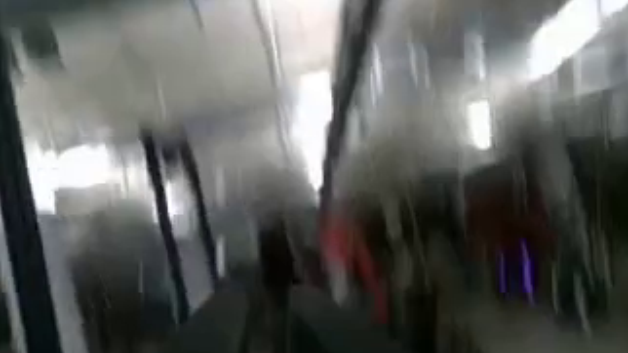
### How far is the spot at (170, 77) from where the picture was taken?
Roughly 236.1 cm

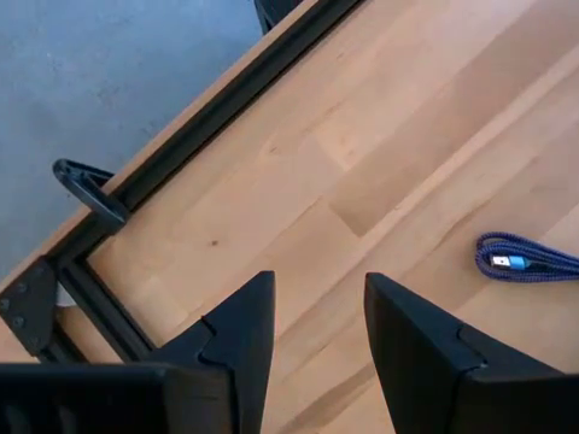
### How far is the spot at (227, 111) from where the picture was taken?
Roughly 32.4 cm

